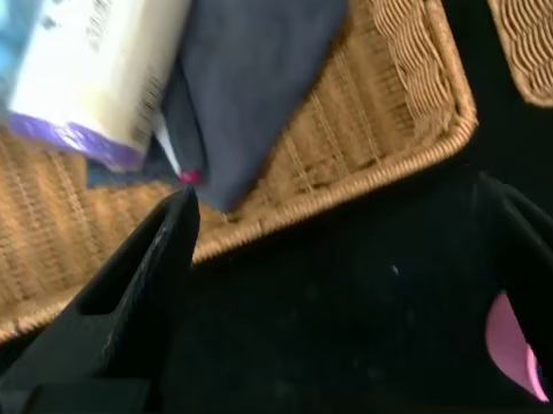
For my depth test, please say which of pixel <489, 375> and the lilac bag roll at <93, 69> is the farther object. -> Pixel <489, 375>
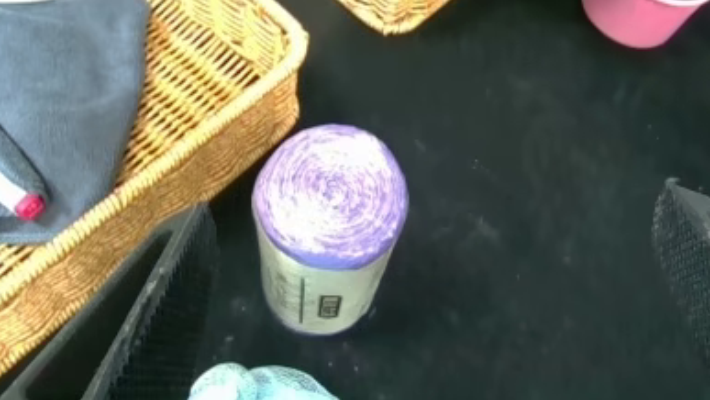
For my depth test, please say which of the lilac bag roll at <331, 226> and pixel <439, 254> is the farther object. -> Pixel <439, 254>
